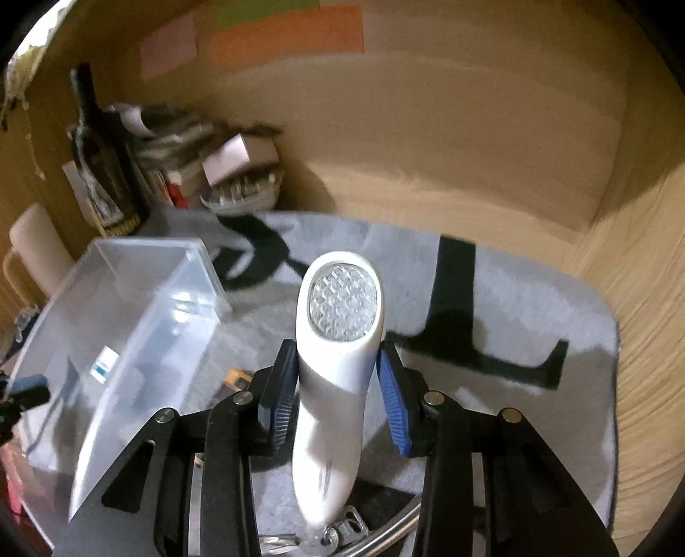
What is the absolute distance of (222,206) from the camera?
28.0 centimetres

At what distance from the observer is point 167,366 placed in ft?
0.59

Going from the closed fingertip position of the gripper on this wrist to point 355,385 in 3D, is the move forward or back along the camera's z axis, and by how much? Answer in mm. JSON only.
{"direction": "back", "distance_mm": 22}

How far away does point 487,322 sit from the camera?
0.20 metres

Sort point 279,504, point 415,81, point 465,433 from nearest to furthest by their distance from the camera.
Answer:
point 465,433
point 279,504
point 415,81

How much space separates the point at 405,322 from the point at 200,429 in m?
0.17

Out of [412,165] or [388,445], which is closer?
[388,445]

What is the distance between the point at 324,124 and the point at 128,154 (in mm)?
254

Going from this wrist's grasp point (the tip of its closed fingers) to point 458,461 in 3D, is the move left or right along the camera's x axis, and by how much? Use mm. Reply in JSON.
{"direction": "right", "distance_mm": 30}

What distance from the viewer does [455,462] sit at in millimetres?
50

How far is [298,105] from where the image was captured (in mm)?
268

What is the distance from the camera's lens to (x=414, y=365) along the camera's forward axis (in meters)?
0.18

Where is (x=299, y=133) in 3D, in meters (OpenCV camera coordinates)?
(-0.047, -0.192, 0.296)

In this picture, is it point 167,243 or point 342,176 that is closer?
point 167,243

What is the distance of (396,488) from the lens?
0.12 metres

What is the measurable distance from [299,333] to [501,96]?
294 millimetres

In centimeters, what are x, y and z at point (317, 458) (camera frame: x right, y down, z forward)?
(-0.8, 8.0, 10.3)

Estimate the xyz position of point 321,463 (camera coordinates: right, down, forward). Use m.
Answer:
(-0.007, 0.083, 0.102)

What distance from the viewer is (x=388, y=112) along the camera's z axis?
0.24 m

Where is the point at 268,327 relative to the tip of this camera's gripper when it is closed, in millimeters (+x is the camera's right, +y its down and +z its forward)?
(-56, -2, 79)

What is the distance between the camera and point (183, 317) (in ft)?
0.69

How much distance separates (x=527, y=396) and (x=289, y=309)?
0.21 m

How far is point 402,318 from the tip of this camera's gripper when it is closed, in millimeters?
96

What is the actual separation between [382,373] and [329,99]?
0.29 meters

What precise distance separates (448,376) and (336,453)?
4.19 inches

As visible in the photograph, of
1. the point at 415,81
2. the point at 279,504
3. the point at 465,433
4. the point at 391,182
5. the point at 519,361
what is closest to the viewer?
the point at 465,433

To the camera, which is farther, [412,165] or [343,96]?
[412,165]
